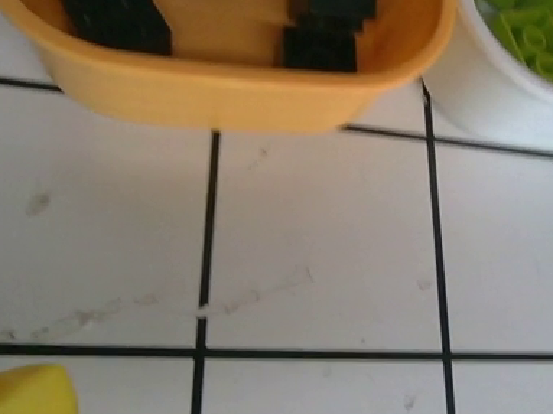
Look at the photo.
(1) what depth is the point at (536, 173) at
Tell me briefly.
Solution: Maybe 27.1 cm.
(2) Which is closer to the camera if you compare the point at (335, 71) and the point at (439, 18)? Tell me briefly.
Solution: The nearer one is the point at (439, 18).
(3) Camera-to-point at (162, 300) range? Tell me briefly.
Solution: The point at (162, 300) sits about 21.8 cm away.
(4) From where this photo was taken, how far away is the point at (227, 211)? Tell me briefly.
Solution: Maybe 23.4 cm.
